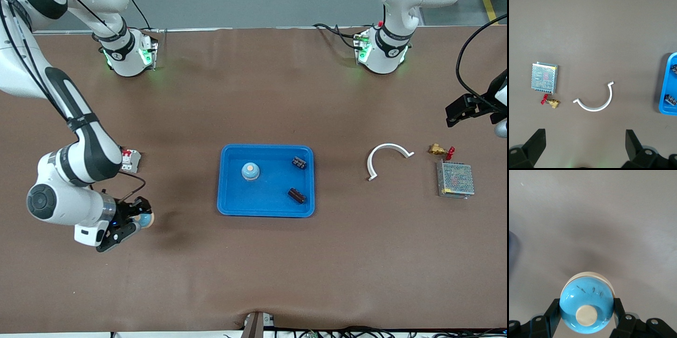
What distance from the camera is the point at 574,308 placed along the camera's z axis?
0.13 m

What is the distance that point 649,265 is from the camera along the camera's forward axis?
0.25 metres

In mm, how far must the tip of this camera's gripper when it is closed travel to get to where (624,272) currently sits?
119

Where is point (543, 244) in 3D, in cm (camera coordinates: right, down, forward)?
(-10.6, -2.0, 29.3)

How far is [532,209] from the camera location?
0.948 ft

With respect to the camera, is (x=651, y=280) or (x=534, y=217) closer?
(x=651, y=280)

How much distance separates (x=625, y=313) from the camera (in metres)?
0.12

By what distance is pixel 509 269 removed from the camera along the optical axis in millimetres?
324

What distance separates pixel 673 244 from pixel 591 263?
0.505ft

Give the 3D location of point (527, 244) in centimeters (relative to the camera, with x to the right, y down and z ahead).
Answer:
(-14.7, -2.2, 30.3)

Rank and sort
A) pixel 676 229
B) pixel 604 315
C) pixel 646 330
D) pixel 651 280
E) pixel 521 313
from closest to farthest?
pixel 646 330 < pixel 604 315 < pixel 676 229 < pixel 651 280 < pixel 521 313

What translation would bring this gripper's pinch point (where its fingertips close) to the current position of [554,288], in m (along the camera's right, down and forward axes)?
(-0.078, 0.015, 0.137)

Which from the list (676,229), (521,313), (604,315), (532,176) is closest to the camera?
(604,315)

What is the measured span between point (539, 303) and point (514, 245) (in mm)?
146

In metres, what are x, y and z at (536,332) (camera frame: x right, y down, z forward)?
(-0.038, 0.053, 0.091)

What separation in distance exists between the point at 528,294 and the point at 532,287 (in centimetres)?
2.4

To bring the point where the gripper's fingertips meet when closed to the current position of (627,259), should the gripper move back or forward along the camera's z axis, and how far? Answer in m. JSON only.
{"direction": "forward", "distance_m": 0.091}

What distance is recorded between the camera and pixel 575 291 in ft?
0.43

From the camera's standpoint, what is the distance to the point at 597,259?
0.27m

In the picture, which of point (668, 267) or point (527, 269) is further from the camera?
point (527, 269)

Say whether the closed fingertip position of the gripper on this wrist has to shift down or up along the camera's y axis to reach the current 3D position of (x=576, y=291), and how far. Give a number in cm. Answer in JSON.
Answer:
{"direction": "up", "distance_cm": 2.5}

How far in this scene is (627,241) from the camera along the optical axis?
9.85 inches

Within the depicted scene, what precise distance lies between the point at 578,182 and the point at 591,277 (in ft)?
0.66

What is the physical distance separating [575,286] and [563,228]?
17.2 centimetres

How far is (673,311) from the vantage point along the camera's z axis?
24.5 centimetres

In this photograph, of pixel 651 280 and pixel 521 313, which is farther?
pixel 521 313

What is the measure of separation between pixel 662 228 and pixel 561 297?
201 mm
